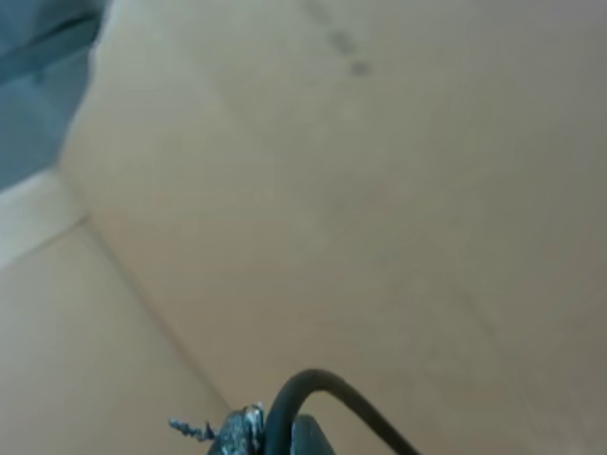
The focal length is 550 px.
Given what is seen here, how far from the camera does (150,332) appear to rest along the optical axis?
1175 millimetres

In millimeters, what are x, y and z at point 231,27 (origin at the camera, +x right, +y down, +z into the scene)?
(-64, -178, 489)

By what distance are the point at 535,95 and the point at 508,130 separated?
3.1 centimetres

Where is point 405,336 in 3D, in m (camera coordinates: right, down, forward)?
(0.104, 0.111, 0.562)

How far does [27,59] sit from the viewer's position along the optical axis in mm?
3702

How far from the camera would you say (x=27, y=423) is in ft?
3.50

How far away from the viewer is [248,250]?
2.238 feet

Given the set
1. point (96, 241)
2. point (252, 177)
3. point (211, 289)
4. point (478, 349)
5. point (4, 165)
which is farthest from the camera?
point (4, 165)

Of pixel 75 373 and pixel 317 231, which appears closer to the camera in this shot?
pixel 317 231

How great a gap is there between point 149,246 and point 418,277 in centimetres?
54.7

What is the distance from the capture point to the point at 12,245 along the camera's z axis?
115.7cm

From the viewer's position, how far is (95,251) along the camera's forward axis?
123.7 centimetres

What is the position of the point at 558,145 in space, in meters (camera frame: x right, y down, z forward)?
(0.161, -0.051, 0.350)

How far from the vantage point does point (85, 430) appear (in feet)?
3.66

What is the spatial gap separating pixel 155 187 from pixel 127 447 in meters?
0.67

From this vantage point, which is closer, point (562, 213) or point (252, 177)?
point (562, 213)

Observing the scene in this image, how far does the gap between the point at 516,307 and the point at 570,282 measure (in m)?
0.06

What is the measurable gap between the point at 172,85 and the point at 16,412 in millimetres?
818

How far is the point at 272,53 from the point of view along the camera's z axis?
1.547 ft

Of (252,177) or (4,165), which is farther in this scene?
(4,165)

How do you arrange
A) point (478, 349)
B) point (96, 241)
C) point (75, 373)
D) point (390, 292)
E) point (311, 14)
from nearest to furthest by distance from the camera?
point (311, 14) < point (478, 349) < point (390, 292) < point (75, 373) < point (96, 241)

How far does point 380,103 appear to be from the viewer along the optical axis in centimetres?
42.4

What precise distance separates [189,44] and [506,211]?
0.34 meters
